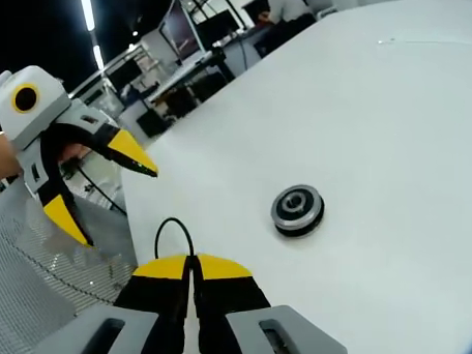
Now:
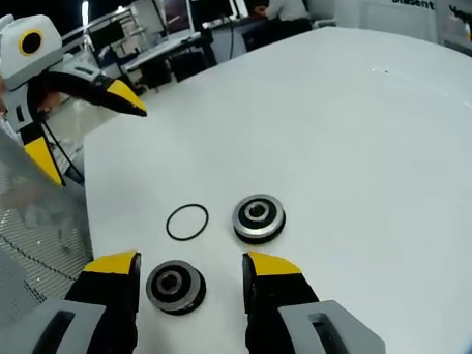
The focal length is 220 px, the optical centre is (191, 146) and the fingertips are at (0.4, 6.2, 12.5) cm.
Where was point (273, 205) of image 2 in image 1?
[309, 193]
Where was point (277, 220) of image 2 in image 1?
[316, 207]
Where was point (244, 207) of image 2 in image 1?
[281, 201]
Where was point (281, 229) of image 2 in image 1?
[321, 215]
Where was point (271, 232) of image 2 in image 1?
[311, 220]
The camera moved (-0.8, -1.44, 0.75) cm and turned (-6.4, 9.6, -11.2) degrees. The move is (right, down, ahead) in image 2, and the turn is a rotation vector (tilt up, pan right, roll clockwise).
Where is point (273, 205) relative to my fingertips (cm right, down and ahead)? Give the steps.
In image 1: (309, 193)
Lens distortion: too large to triangulate
Depth ≈ 16.4 cm
Right of the camera ≈ 6.6 cm
Down from the camera ≈ 4.8 cm
From the fingertips = (right, down, depth) − fingertips = (6.6, 4.8, 16.4) − (0.4, 6.2, 12.5) = (6.2, -1.4, 3.9) cm
Would the fingertips close on that exact spot? no
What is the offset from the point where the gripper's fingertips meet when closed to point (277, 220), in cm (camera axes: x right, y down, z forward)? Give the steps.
In image 1: (316, 207)
Lens distortion: too large to triangulate
Depth ≈ 15.1 cm
Right of the camera ≈ 6.5 cm
Down from the camera ≈ 5.7 cm
From the fingertips = (right, down, depth) − fingertips = (6.5, 5.7, 15.1) − (0.4, 6.2, 12.5) = (6.1, -0.5, 2.6) cm
Would the fingertips close on that exact spot? no
